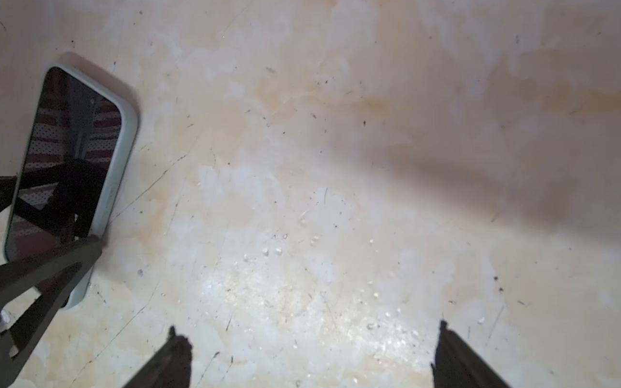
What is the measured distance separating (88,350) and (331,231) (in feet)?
0.674

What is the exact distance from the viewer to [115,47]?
0.200 metres

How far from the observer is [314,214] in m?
0.175

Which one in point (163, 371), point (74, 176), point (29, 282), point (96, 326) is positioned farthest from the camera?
point (96, 326)

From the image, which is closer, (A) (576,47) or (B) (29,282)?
(A) (576,47)

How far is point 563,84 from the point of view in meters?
0.134

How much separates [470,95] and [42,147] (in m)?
0.262

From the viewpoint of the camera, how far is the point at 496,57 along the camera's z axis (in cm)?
14.0

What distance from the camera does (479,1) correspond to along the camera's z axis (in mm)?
139

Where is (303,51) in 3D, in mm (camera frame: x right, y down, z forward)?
(-3, -70, 165)

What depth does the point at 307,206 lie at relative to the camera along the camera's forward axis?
0.176m

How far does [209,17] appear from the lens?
0.178 meters

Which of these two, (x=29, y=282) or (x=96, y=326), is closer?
(x=29, y=282)

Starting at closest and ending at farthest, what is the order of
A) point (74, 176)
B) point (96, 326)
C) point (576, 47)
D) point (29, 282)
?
point (576, 47) → point (29, 282) → point (74, 176) → point (96, 326)

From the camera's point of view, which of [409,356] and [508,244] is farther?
[409,356]

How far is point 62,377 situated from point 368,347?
0.784 ft

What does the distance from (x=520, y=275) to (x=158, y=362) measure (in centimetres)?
15.0

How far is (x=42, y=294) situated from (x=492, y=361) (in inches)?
9.84

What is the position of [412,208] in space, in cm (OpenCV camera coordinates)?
(5.0, 0.7, 16.0)

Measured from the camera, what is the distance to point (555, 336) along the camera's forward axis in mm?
149

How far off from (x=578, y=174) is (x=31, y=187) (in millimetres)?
320

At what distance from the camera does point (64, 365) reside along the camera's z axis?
0.251 m

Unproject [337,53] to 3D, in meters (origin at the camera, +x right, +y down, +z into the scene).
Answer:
(0.014, -0.067, 0.160)
